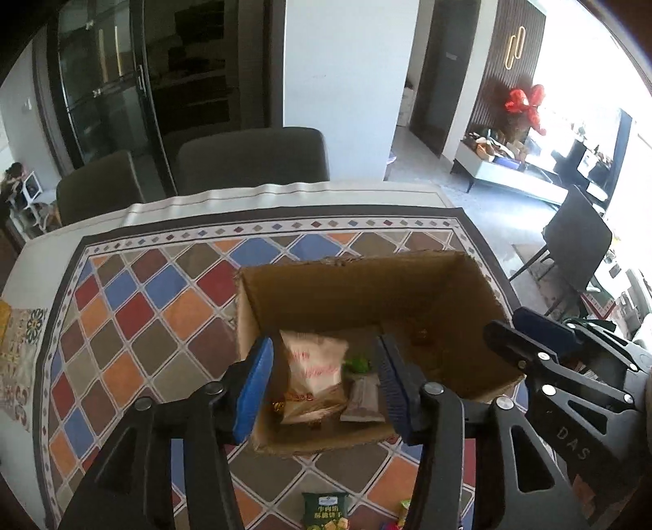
pixel (492, 433)–pixel (289, 478) distance (cm): 26
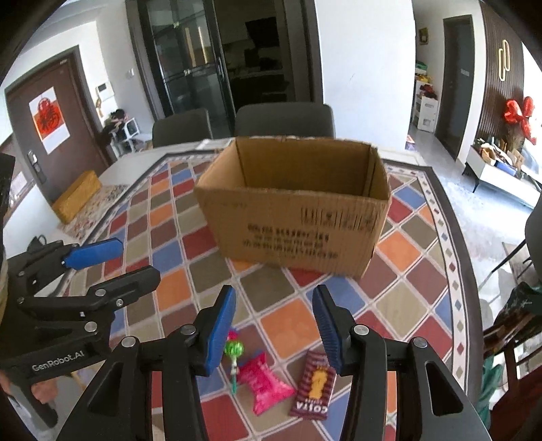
pixel (116, 152)–pixel (416, 114) distance (cm): 431
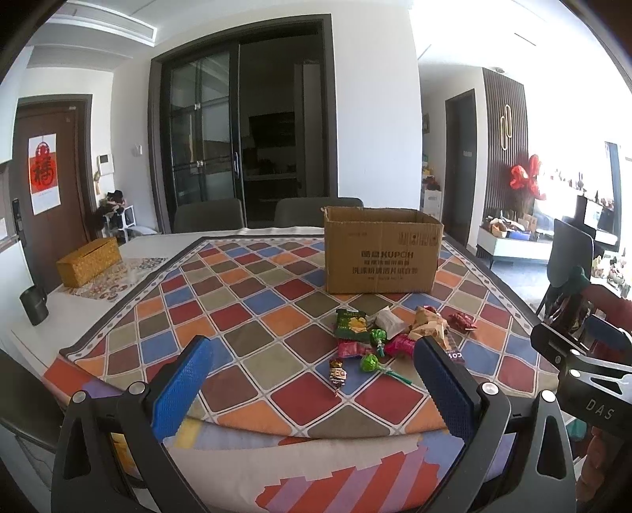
pixel (416, 184)–pixel (397, 98) distance (cm): 63
